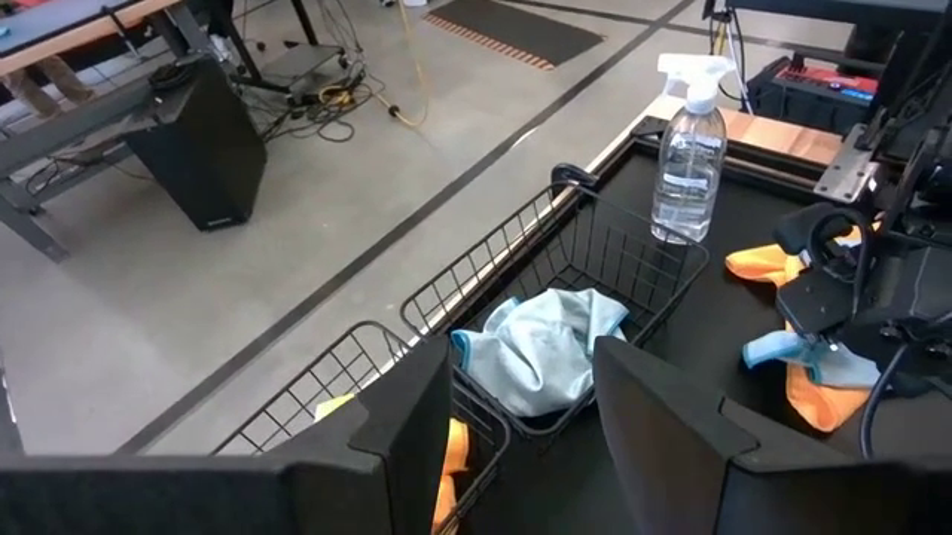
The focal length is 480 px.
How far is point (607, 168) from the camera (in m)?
0.800
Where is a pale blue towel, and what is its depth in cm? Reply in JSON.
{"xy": [527, 357], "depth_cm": 53.2}
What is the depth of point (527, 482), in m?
0.506
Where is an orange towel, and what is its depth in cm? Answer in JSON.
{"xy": [824, 403], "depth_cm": 48.3}
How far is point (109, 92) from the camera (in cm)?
219.3
